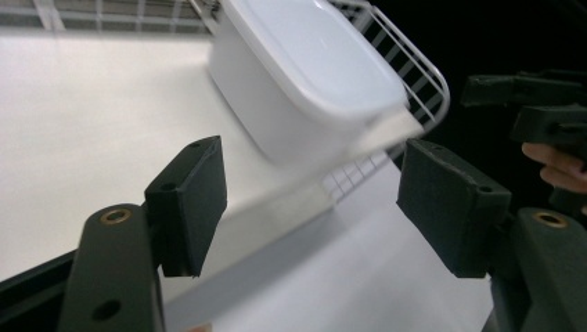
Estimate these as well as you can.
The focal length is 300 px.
Estimate depth: the spot at pixel [136, 242].
a. 3.6 centimetres b. 6.1 centimetres
b
Tell me the distance from the viewpoint to the spot at pixel [62, 273].
a. 11.9 centimetres b. 3.3 centimetres c. 6.3 centimetres d. 22.7 centimetres
c
Let me check the distance from the spot at pixel [136, 242] to the spot at pixel [310, 227].
a. 40.1 centimetres b. 62.8 centimetres
a
Is the distance from the camera to the spot at pixel [413, 192] greater than the distance to the spot at pixel [514, 257]?
a. No b. Yes
b
Estimate how far from the lens the spot at pixel [94, 231] is.
a. 4.2 centimetres b. 1.8 centimetres c. 2.7 centimetres d. 6.4 centimetres
d
Seen from the camera, which is farther off, the spot at pixel [310, 227] or the spot at pixel [260, 260]?
a. the spot at pixel [310, 227] b. the spot at pixel [260, 260]
a
Kindly provide the distance between the spot at pixel [62, 273] and the spot at pixel [514, 257].
a. 9.9 centimetres b. 5.4 centimetres c. 18.0 centimetres d. 32.8 centimetres
a
Estimate the distance that separates the spot at pixel [413, 192] and the spot at pixel [94, 231].
a. 9.0 centimetres b. 37.5 centimetres c. 18.4 centimetres
a
